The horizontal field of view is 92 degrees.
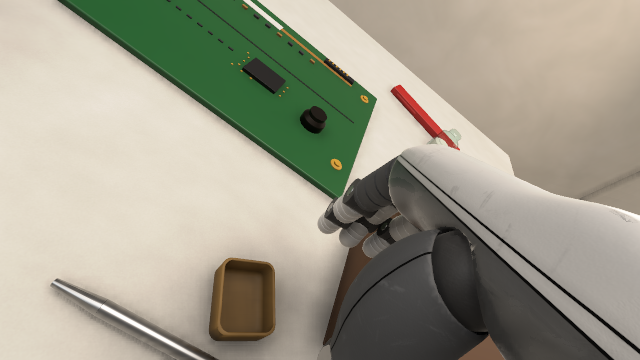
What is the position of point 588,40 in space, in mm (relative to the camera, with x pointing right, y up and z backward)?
(1316, 684, -1515)

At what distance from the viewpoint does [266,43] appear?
1.939ft

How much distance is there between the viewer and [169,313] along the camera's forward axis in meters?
0.275

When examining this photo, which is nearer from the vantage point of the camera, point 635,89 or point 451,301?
point 451,301

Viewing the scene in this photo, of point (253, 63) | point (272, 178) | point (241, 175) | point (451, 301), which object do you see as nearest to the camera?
point (451, 301)

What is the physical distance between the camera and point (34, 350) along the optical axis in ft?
0.717

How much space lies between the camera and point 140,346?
0.825ft

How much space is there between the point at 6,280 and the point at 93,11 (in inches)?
13.58

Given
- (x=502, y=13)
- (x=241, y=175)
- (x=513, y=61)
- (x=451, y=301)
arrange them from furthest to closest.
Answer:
(x=513, y=61) > (x=502, y=13) > (x=241, y=175) > (x=451, y=301)

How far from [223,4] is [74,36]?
0.283m

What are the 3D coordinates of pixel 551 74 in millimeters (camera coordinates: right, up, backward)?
(1235, 563, -1649)

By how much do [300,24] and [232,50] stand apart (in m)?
0.298

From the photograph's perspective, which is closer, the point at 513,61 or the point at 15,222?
the point at 15,222

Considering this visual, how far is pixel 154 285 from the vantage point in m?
0.280

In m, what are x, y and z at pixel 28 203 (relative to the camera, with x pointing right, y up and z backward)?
(-0.248, -0.020, -0.263)

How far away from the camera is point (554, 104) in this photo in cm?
173.4

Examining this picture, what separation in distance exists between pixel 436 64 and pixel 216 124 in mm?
1688

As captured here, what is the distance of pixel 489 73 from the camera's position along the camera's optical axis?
1.732 meters

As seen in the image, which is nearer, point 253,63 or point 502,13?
point 253,63

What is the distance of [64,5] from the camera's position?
39.4 centimetres

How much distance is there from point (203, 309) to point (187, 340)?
0.028 meters

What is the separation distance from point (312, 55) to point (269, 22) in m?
0.109

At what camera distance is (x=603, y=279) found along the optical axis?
0.064 metres
